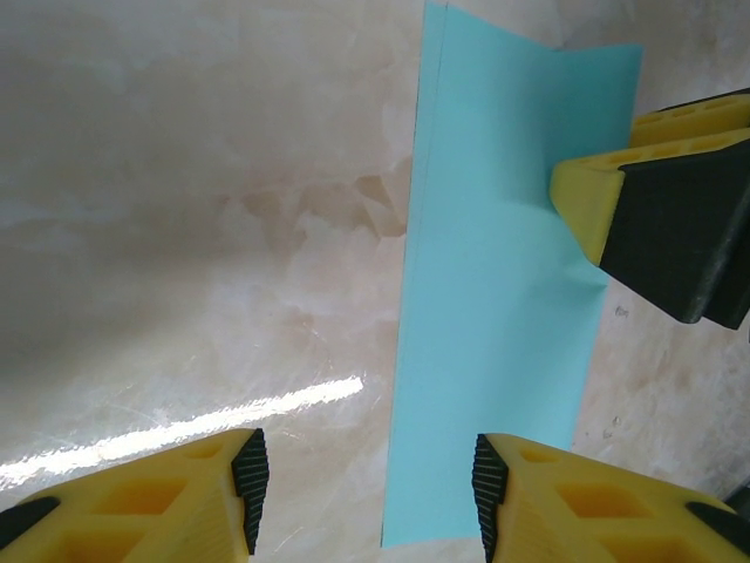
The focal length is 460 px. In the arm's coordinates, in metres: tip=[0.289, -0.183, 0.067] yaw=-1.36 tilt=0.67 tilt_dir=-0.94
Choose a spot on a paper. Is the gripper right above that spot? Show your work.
Paper: pixel (500, 310)
Spot straight below the gripper: (263, 369)
Error right in the image ≈ 0.104 m
Error up in the image ≈ 0.003 m
Image right, in the arm's axes = (cos(yaw), sin(yaw)) = (cos(-1.36), sin(-1.36)) = (0.209, -0.978)
Image up, in the arm's axes = (-sin(yaw), cos(yaw)) = (0.978, 0.209)
Move = error right × image right + error up × image up = 0.104 × (0.209, -0.978) + 0.003 × (0.978, 0.209) = (0.025, -0.101) m
New position = tip + move = (0.289, -0.183) + (0.025, -0.101) = (0.314, -0.284) m
Length of the move = √(0.025² + (-0.101)²) = 0.104 m
Lined up (within 0.02 m)? 0.104 ≥ 0.02, so no
